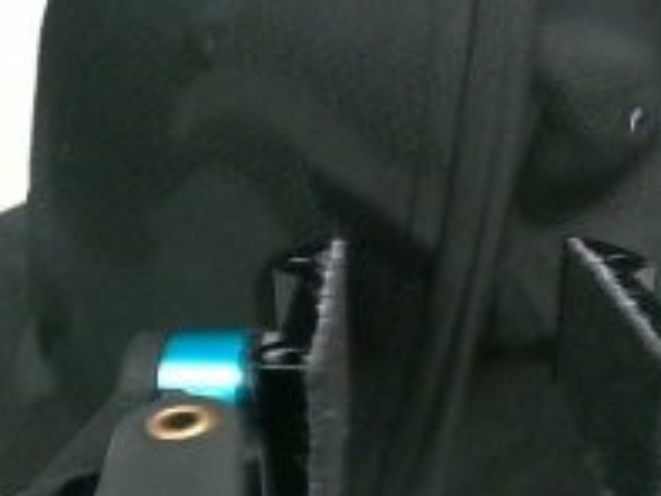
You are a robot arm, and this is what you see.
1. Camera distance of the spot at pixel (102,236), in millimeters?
approximately 135mm
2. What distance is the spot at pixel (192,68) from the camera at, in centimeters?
approximately 11.0cm
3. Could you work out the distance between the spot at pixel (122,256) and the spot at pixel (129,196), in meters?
approximately 0.014m
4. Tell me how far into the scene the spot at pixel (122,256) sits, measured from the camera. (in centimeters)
approximately 13.4cm
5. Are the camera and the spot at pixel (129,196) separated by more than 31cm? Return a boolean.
false
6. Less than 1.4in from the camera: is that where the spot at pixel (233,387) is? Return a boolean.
false
